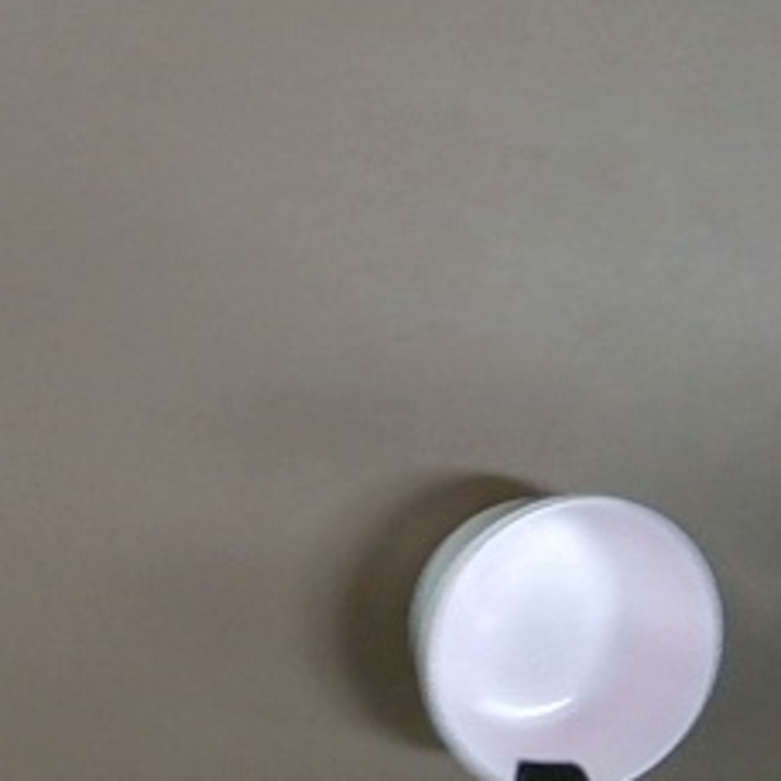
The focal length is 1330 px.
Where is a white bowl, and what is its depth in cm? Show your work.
Position in the image: (563, 618)
Endpoints: (416, 643), (721, 643)
Span in the image = 721 - 416 = 305 px
Real span: about 12.6 cm
Distance from the camera = focal length * real span / span in the image = 1330 * 12.6 / 305 = 54.9 cm
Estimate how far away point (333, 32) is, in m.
0.520
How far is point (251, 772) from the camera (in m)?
0.543
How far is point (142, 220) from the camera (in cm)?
51.5
